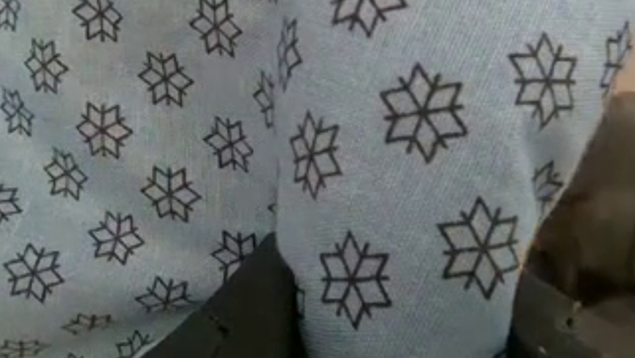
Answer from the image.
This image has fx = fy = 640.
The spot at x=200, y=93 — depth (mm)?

123 millimeters.

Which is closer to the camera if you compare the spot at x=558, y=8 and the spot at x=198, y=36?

The spot at x=558, y=8.

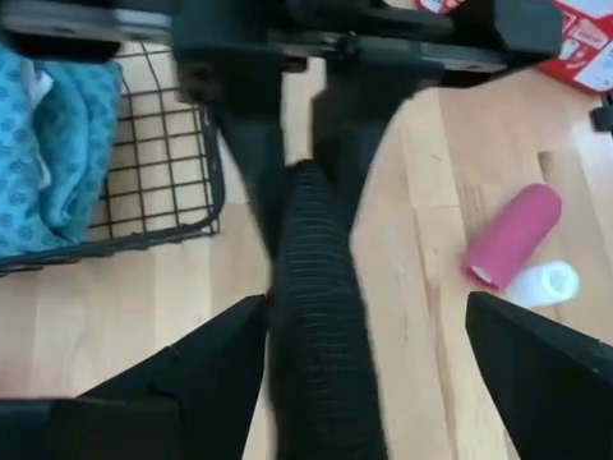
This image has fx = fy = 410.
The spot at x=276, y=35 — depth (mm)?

134 millimeters.

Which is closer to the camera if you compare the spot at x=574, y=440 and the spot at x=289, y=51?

The spot at x=574, y=440.

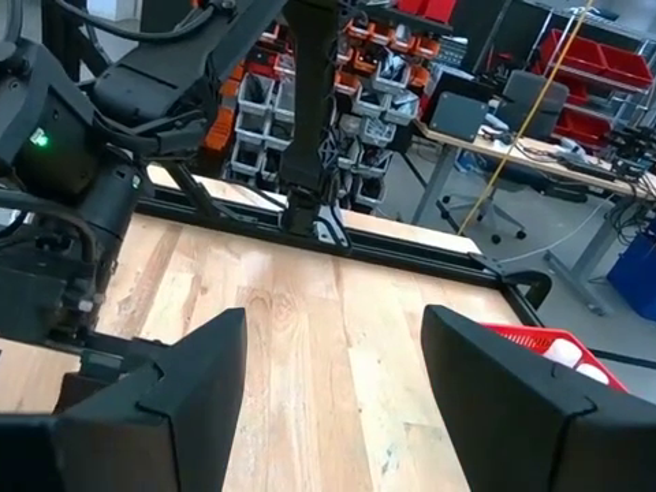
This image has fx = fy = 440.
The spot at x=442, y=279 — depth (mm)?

745 millimeters.

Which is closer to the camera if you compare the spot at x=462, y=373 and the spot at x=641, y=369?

The spot at x=462, y=373.

